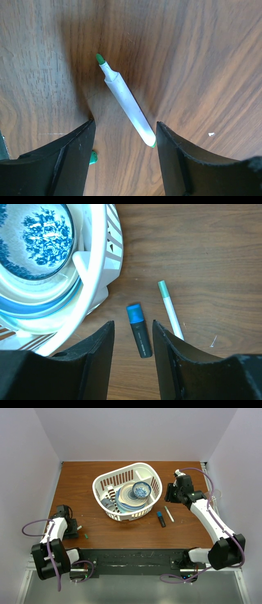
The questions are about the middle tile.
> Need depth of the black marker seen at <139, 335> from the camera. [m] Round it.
approximately 0.30 m
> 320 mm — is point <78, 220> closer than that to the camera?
yes
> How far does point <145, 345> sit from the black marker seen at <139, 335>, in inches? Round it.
approximately 1 in
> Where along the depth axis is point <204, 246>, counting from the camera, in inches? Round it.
approximately 11 in
